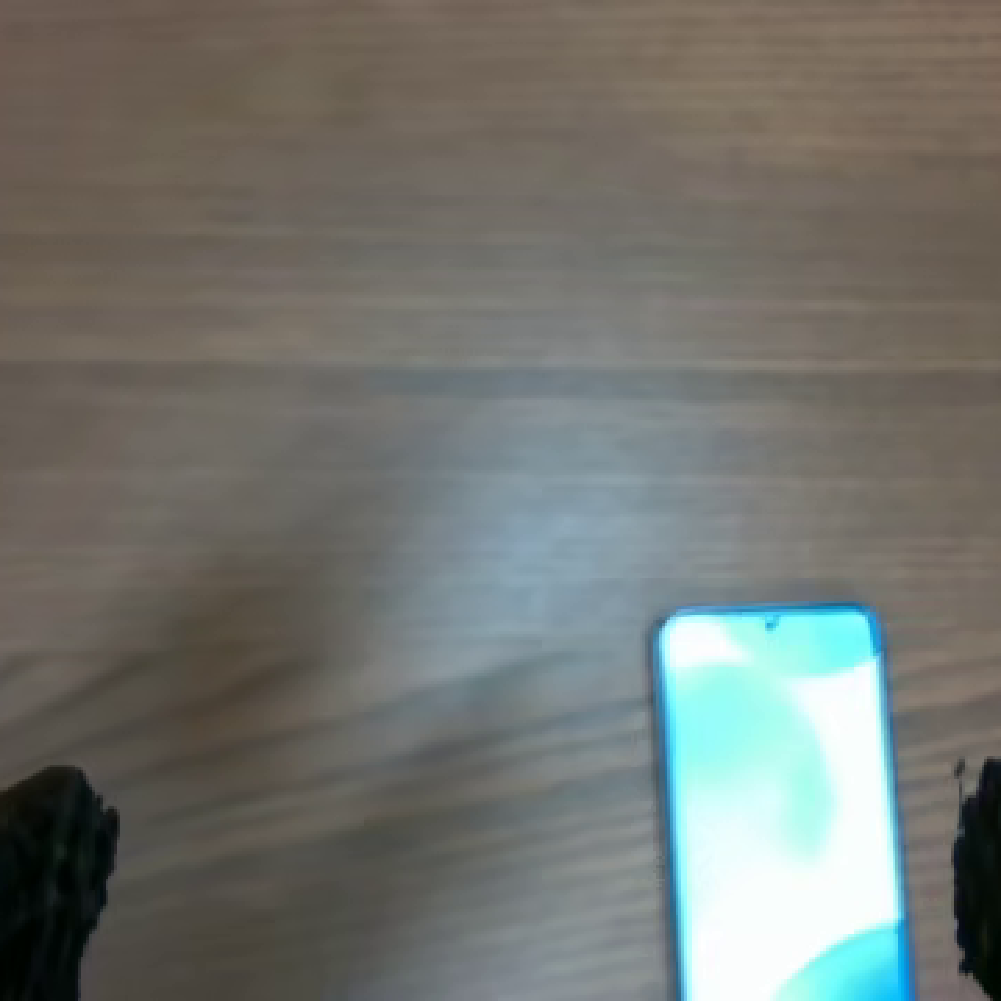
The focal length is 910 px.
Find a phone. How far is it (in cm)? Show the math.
Position in the image: (774, 671)
Opposite edges: (667, 814), (894, 797)
Apparent span = sqrt((894 - 667)**2 + (814 - 797)**2) = 228 px
Physical span ~ 7.5 cm
Distance from the camera = focal length * physical span / apparent span = 910 * 7.5 / 228 = 29.9 cm
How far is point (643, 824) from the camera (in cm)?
28.4
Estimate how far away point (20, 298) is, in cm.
27.6
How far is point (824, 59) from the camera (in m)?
0.33
